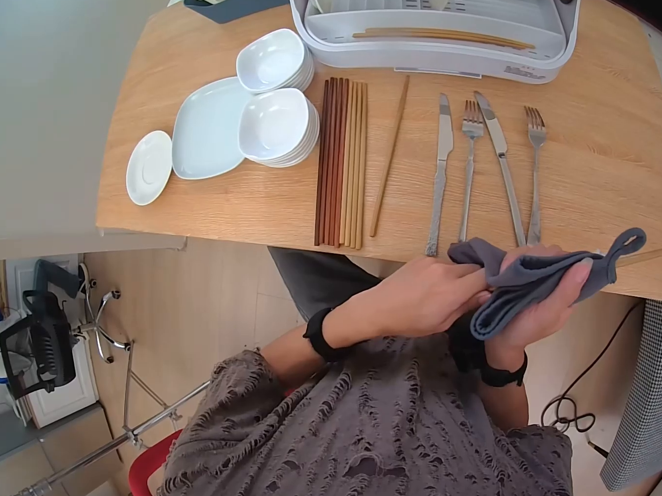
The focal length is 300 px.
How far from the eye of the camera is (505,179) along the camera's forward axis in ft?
1.106

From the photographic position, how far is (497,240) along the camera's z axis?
0.339 metres

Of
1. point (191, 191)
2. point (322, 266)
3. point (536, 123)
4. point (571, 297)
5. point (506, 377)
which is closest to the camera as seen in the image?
point (571, 297)

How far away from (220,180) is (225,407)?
34.1 cm

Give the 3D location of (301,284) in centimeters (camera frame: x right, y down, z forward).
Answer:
(-6.5, 8.0, 66.6)

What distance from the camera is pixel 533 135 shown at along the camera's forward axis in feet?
1.025

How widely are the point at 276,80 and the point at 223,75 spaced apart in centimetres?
21.2

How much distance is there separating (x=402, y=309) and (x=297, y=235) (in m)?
0.196

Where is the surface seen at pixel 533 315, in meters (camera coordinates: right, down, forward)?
(0.172, 0.055, 0.209)

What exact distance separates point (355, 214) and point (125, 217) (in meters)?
0.501

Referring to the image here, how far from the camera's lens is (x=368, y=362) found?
1.279 feet

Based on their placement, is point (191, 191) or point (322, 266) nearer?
point (191, 191)

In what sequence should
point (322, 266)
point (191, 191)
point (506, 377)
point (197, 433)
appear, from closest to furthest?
point (197, 433) < point (506, 377) < point (191, 191) < point (322, 266)

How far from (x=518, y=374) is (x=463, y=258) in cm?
15.4

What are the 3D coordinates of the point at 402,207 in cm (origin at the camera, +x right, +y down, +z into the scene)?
(9.1, -5.2, 37.8)

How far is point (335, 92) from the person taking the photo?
1.325 feet

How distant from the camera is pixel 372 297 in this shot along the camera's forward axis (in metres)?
0.305

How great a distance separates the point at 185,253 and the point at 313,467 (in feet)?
4.817

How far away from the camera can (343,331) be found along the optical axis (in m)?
0.309

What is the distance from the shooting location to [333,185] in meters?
0.399

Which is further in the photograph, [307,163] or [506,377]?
[307,163]

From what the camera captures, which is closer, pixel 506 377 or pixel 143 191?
pixel 506 377

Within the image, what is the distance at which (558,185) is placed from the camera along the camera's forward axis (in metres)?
0.317
